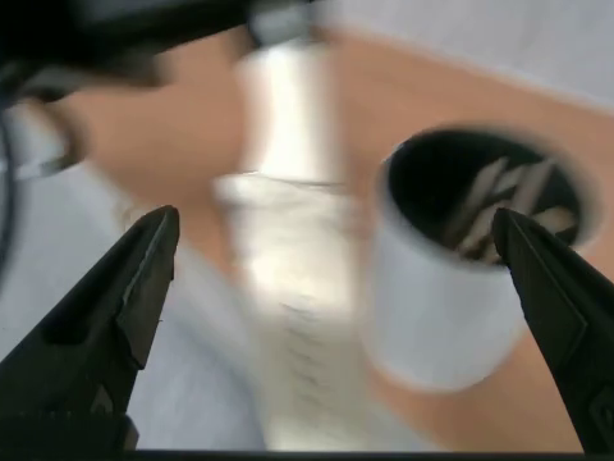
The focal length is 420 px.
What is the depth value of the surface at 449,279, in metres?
~0.265 metres
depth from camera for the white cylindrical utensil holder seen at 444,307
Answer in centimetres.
~28.4 centimetres
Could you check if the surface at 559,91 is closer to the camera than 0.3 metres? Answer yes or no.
no
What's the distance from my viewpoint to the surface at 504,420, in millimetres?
~383 millimetres
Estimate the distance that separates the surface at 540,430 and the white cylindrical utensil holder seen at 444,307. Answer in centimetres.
~19.7 centimetres
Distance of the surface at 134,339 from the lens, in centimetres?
~8.9 centimetres
